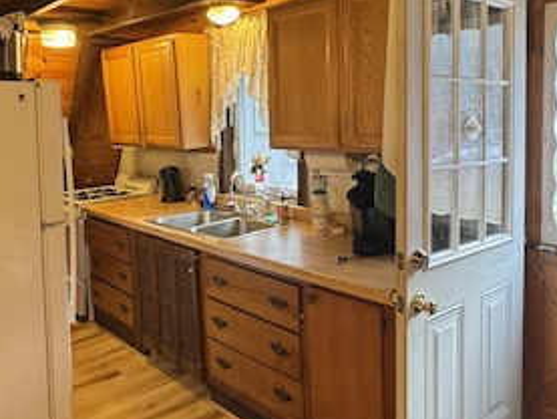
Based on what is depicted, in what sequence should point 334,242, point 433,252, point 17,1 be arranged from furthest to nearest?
point 17,1, point 334,242, point 433,252

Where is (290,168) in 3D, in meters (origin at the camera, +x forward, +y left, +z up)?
(3.32, -0.08, 0.29)

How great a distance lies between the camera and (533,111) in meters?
2.08

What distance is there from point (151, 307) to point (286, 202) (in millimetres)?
1016

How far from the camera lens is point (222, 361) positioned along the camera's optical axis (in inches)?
108

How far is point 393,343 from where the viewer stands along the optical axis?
1911 millimetres

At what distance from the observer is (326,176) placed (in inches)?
113

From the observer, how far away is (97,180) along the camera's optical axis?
4.59m

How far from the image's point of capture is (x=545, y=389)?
2284 mm

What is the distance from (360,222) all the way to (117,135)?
8.09 feet

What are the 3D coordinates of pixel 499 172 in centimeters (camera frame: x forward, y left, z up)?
(200, -87, 16)

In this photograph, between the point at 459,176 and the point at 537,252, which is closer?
the point at 459,176

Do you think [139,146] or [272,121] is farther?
[139,146]

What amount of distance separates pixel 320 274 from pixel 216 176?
1.77 metres

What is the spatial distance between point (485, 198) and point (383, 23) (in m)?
0.85

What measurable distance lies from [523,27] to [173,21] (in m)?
2.53

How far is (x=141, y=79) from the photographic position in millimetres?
3669

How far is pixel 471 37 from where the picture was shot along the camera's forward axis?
5.84 feet

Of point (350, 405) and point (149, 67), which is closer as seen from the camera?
point (350, 405)

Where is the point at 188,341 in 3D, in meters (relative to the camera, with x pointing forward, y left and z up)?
(2.95, 0.49, -0.69)

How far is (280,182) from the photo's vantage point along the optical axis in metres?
3.36

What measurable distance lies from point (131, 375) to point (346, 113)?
198cm

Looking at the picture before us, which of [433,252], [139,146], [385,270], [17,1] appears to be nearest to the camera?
[433,252]
